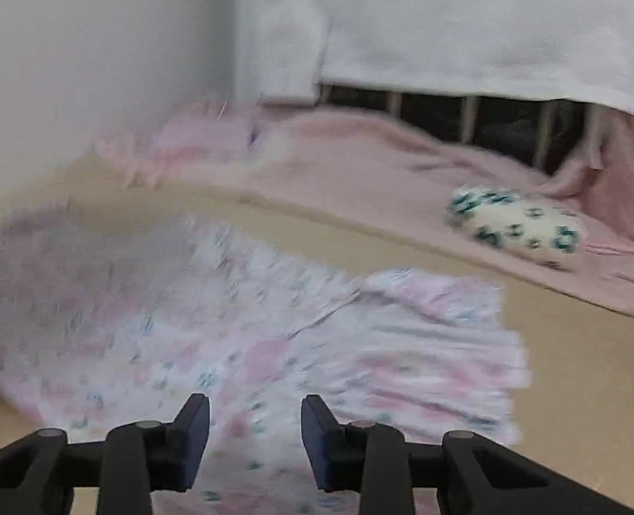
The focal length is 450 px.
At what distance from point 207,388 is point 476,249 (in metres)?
0.306

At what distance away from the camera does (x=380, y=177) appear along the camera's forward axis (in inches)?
23.28

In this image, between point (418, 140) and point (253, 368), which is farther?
point (418, 140)

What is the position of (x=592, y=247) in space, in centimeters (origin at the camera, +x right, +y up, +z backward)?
(32.4, 1.9, -46.1)

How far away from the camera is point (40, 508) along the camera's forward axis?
0.052 m

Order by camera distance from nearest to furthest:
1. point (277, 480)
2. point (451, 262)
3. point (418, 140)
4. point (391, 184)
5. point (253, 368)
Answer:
point (277, 480), point (253, 368), point (451, 262), point (391, 184), point (418, 140)

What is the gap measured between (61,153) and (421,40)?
1.905 ft

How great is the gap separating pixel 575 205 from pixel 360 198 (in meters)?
0.335

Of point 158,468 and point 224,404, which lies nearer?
point 158,468

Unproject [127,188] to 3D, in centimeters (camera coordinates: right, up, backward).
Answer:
(-24.6, 9.5, -55.6)

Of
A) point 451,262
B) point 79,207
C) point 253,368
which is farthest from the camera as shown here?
point 79,207

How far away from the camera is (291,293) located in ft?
1.080

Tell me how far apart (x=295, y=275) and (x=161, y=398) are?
153 millimetres

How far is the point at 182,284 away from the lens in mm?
341

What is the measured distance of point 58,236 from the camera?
0.411m

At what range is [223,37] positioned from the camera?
2.882 ft

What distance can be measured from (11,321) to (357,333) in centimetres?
25.1

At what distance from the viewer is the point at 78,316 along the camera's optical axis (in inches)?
11.54

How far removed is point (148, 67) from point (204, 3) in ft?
0.661

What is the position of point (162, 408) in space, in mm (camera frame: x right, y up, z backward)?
(-81, -80, -222)

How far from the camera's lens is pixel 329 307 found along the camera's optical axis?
31.6cm

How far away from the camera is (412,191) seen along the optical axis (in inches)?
22.64

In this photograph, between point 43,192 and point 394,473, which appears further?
point 43,192
